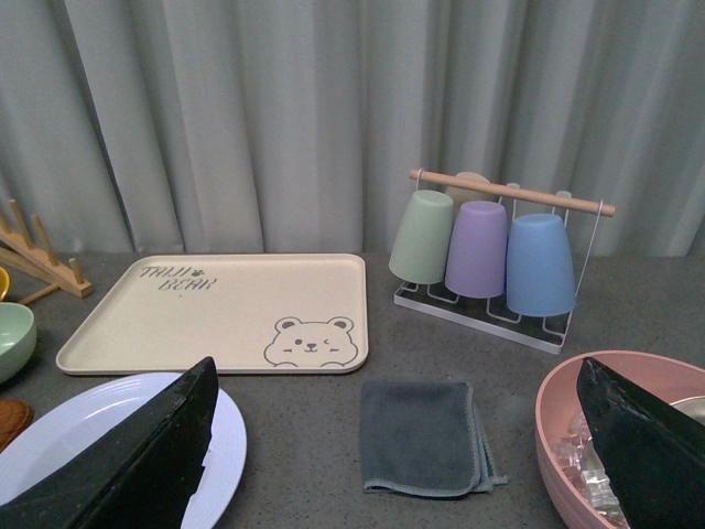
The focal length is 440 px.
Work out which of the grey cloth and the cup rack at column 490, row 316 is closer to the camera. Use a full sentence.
Of the grey cloth and the cup rack at column 490, row 316, nearest the camera position is the grey cloth.

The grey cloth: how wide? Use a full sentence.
The width across the grey cloth works out to 12.3 cm.

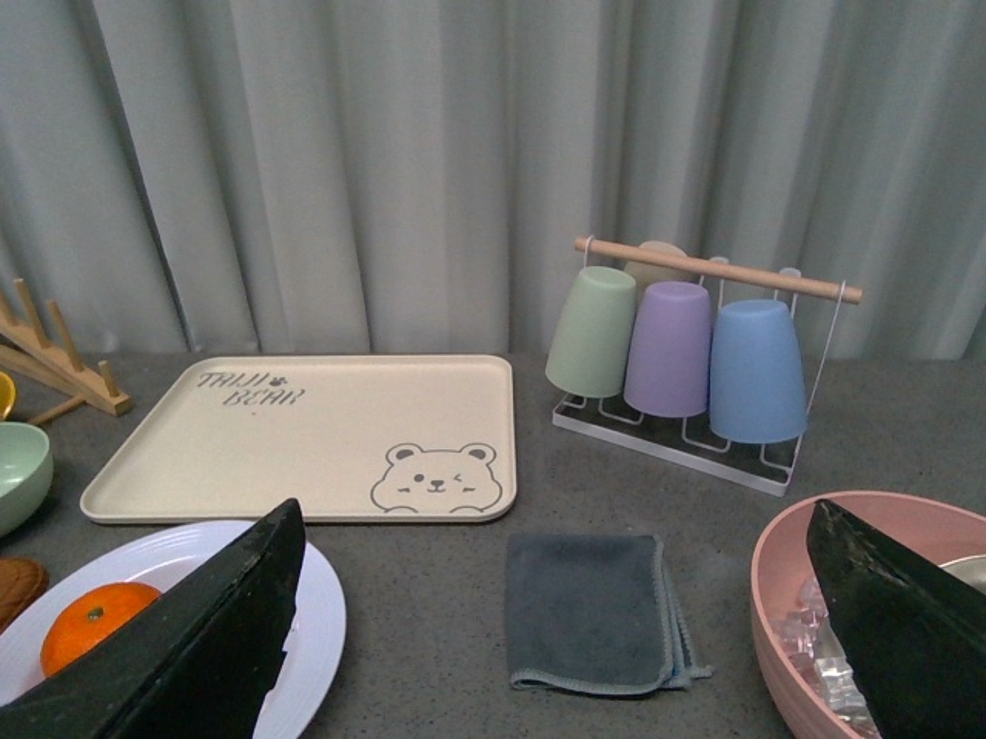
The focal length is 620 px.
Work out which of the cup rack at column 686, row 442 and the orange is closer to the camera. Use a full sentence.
Of the cup rack at column 686, row 442 and the orange, nearest the camera position is the orange.

